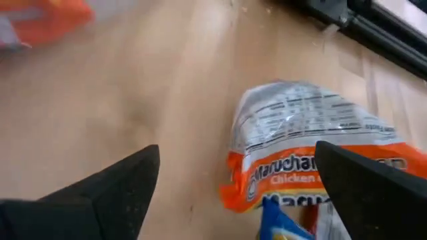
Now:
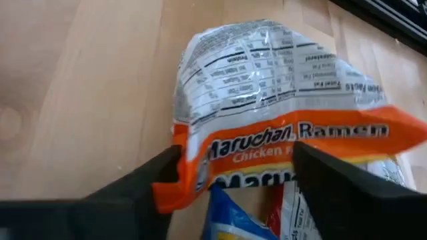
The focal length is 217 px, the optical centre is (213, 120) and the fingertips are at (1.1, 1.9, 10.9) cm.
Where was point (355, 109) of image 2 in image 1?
[374, 145]
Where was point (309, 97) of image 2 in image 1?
[336, 134]
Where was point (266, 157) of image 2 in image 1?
[300, 182]
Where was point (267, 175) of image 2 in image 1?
[302, 198]
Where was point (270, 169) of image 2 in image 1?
[304, 192]
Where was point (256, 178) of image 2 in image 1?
[292, 199]
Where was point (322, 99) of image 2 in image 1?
[347, 136]
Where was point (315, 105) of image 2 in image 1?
[342, 141]
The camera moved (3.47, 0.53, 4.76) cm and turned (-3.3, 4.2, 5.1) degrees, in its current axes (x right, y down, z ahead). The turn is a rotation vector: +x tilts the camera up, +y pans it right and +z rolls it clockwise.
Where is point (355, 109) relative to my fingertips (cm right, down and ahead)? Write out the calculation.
Match in image 1: (374, 145)
Lens distortion: small
With the camera's turn undone = (374, 145) rotated by (3.3, -4.2, -5.1) degrees = (351, 119)
Parallax in y = 119 − 109 = 10 px
Pixels from centre = 119 − 120 = -1 px
Depth = (focal length × move down − pixels from centre × move ahead) / parallax = (217 × 0.53 − (-1) × 4.76) / 10 = (115.01 − (-4.76)) / 10 = 119.77 / 10 = 12.0 cm
Right of the camera = (x − centre x) × depth / focal length = (355 − 213) × 12.0 / 217 = 7.9 cm
Down from the camera = (y − centre y) × depth / focal length = (109 − 120) × 12.0 / 217 = -0.6 cm
From the fingertips = (right, down, depth) − fingertips = (7.9, -0.6, 12.0) − (1.1, 1.9, 10.9) = (6.8, -2.5, 1.1) cm
Would the fingertips close on that exact spot? no
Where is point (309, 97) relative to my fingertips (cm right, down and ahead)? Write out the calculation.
Match in image 1: (336, 134)
Lens distortion: small
With the camera's turn undone = (336, 134) rotated by (3.3, -4.2, -5.1) degrees = (316, 111)
Parallax in y = 111 − 97 = 14 px
Pixels from centre = 111 − 120 = -9 px
Depth = (focal length × move down − pixels from centre × move ahead) / parallax = (217 × 0.53 − (-9) × 4.76) / 14 = (115.01 − (-42.84)) / 14 = 157.85 / 14 = 11.3 cm
Right of the camera = (x − centre x) × depth / focal length = (309 − 213) × 11.3 / 217 = 5.0 cm
Down from the camera = (y − centre y) × depth / focal length = (97 − 120) × 11.3 / 217 = -1.2 cm
From the fingertips = (right, down, depth) − fingertips = (5.0, -1.2, 11.3) − (1.1, 1.9, 10.9) = (3.9, -3.1, 0.4) cm
Would the fingertips close on that exact spot? no
